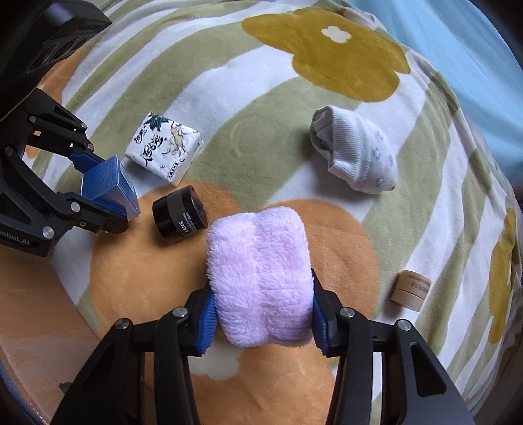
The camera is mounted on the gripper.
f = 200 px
[request] Which way must the fluffy pink cloth at <258, 260> move to reach the white sock, left or right?
[reply] right
[request] Vertically in the image, from the fluffy pink cloth at <258, 260> to the white sock: up or down?
[reply] up
[request] Can you confirm whether the fluffy pink cloth at <258, 260> is wider than 2 centimetres?
[reply] Yes.
